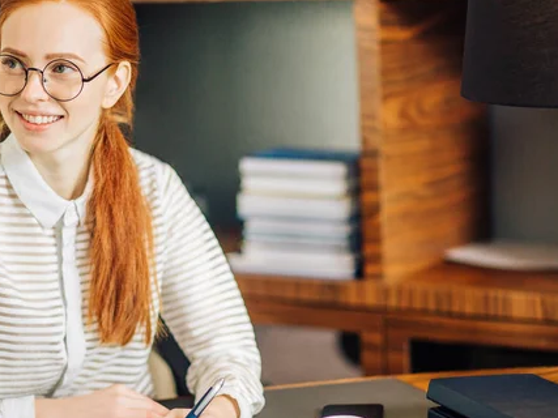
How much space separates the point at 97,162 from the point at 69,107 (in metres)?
0.13

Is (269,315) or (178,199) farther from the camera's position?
(269,315)

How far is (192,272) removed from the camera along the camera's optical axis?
66.8 inches

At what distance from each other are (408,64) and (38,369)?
1.05 m

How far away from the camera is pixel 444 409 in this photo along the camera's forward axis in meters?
1.48

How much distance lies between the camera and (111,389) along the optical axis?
1496mm

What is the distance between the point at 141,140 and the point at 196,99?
19 cm

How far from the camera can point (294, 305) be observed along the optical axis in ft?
7.94

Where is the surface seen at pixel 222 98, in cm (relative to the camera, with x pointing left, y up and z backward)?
(14, 28, -293)

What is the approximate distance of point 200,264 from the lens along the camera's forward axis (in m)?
1.70

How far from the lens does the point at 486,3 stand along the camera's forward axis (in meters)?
1.56

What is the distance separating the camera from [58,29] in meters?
1.51

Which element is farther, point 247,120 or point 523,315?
point 247,120

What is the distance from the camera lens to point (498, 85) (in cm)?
155

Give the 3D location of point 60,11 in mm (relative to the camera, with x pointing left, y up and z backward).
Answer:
(283, 257, -1515)

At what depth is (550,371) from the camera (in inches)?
68.2

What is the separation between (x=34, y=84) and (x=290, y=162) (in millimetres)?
977

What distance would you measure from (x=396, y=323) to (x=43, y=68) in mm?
1056

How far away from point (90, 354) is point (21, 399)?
20cm

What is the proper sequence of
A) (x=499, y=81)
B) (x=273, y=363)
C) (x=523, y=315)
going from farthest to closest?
(x=273, y=363)
(x=523, y=315)
(x=499, y=81)

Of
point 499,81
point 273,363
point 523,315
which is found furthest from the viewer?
point 273,363

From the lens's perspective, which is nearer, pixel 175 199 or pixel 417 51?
pixel 175 199

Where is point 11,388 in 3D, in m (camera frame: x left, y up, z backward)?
(0.37, -0.25, -1.62)
